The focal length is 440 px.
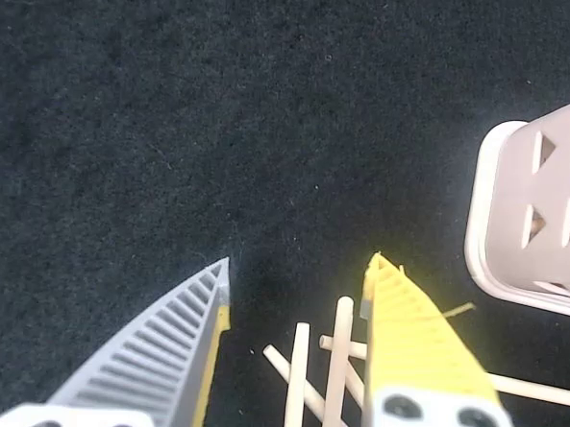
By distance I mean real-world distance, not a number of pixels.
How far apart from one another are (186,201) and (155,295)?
0.109 feet

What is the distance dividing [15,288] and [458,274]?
15.4 cm

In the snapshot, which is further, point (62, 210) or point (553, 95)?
point (553, 95)

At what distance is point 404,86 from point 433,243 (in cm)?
6.3

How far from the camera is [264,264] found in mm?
154

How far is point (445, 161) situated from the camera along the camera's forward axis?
175 millimetres

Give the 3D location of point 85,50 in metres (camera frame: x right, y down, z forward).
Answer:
(-0.069, -0.056, 0.151)

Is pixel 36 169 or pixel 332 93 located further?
pixel 332 93

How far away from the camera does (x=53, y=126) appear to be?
14.5 cm

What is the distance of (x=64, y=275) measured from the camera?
14.0cm

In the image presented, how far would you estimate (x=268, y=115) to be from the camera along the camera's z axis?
0.161m

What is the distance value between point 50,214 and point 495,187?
0.523 feet

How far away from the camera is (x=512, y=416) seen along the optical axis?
0.545 feet

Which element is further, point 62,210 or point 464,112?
point 464,112

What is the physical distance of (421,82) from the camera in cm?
17.7

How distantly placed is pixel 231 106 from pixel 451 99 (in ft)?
0.295

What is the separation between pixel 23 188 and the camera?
14.1cm

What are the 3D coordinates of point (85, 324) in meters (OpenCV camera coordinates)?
(-0.064, 0.035, 0.140)

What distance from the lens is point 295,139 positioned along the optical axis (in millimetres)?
162

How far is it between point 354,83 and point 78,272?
120 millimetres

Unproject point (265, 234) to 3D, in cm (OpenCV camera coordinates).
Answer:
(-0.7, 0.8, 15.5)
